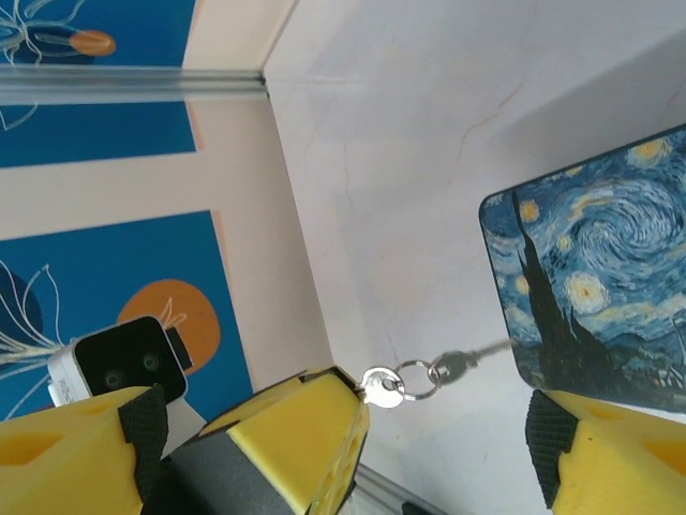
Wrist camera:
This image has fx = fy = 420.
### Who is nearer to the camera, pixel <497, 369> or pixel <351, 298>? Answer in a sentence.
Pixel <497, 369> is nearer.

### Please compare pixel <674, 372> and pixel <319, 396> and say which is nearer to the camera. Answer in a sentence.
Pixel <319, 396> sits closer.

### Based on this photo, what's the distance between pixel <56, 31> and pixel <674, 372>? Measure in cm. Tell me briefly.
Around 76.1 centimeters.

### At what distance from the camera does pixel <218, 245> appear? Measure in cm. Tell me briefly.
Looks like 74.5 centimeters.

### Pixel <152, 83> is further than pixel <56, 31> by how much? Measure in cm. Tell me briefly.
About 14.6 centimeters.

